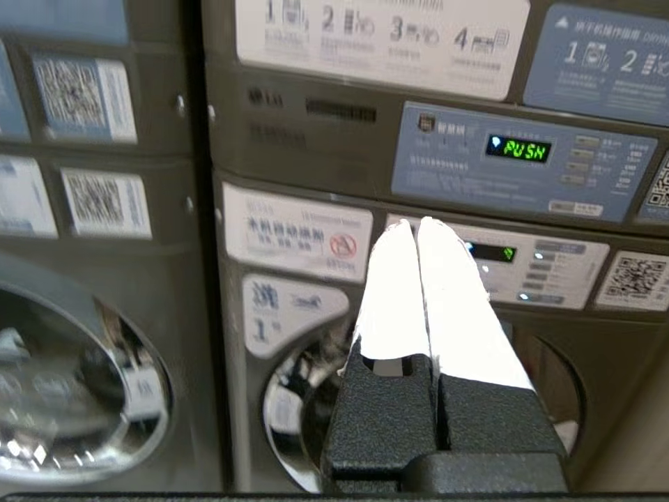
### Give the 3D distance separating the bottom washer seen at (618, 350) and the control panels seen at (523, 161). Answer in centimeters.
Close to 35cm.

### Give the 3D distance separating the surface at (421, 94) and the surface at (72, 52). Answer in centimeters.
Close to 38cm.

### Give the 3D distance separating the surface at (141, 192) and the surface at (599, 367). Answer in centimeters.
Close to 69cm.

